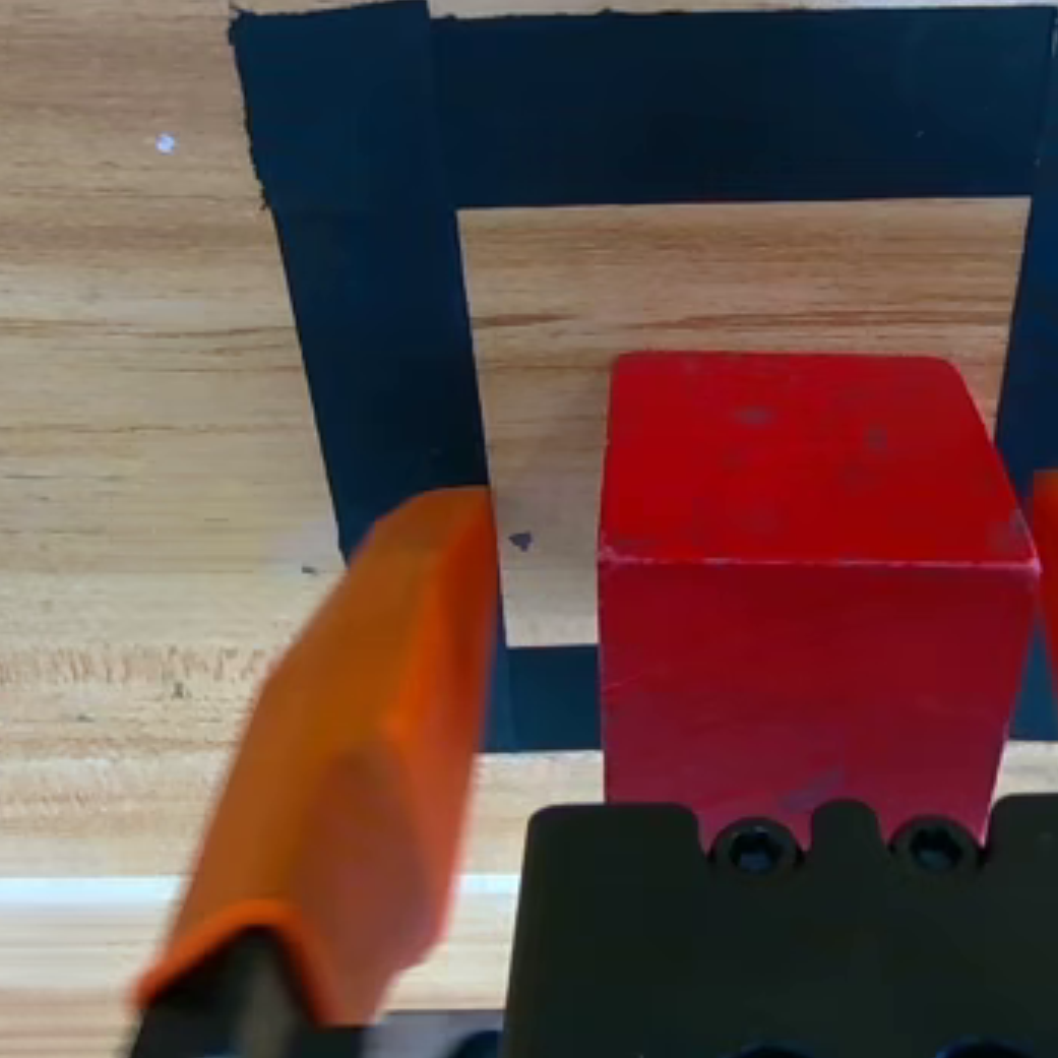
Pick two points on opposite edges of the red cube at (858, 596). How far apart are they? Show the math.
True span: about 3.8 cm
Edge pixels: (599, 596), (1038, 596)
Span in the image = 1038 - 599 = 439 px
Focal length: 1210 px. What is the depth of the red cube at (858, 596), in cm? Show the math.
Distance = focal length * true span / span in the image = 1210 * 3.8 / 439 = 10.5 cm
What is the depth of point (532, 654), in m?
0.164
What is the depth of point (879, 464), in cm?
11.6
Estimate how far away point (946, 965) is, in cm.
7.0
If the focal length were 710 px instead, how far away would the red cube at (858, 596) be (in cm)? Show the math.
Distance = focal length * true span / span in the image = 710 * 3.8 / 439 = 6.1 cm
